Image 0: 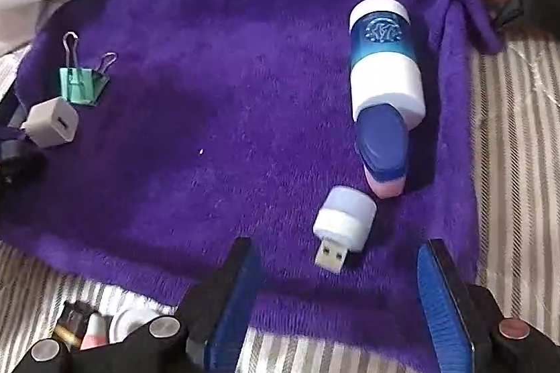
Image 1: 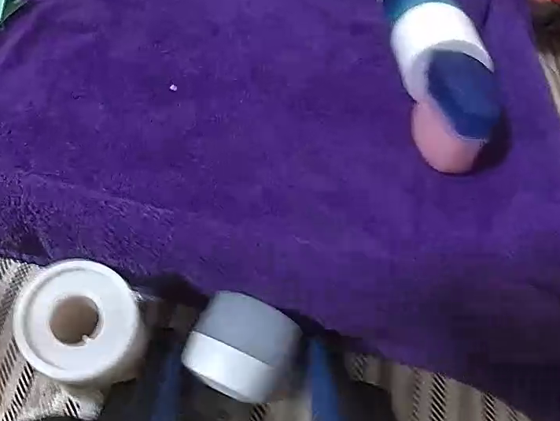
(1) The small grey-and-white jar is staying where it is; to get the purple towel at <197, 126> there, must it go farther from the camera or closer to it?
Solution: closer
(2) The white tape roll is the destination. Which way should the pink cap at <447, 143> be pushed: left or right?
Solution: left
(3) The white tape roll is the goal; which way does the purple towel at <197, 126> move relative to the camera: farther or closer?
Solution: closer
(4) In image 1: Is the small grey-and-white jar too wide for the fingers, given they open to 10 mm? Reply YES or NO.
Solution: YES
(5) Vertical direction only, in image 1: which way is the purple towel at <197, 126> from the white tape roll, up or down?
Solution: up
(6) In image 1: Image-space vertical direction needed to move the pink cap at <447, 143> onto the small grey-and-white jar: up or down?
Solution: down
